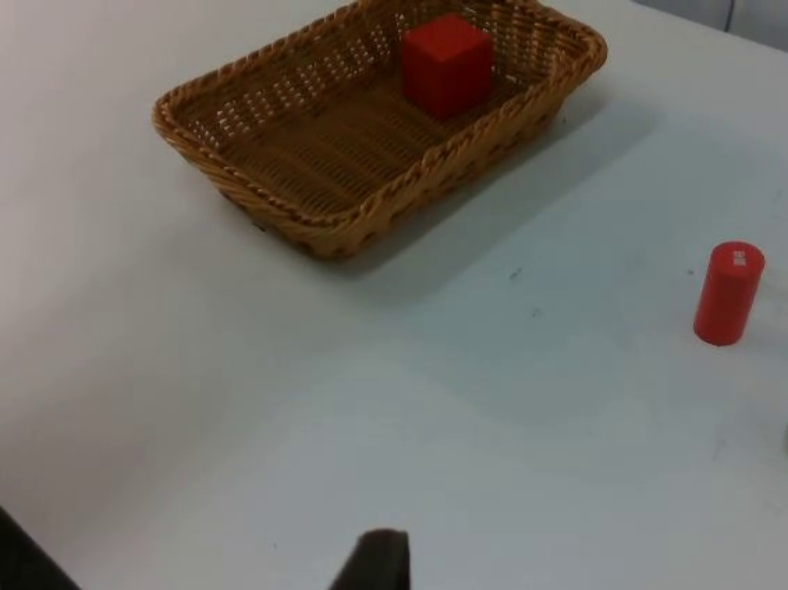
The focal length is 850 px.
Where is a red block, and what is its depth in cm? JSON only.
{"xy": [447, 54], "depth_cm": 60.8}
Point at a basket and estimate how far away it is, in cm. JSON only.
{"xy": [304, 131], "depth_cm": 64.5}
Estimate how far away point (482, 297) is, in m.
0.55
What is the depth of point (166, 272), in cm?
57.1
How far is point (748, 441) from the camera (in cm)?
46.6
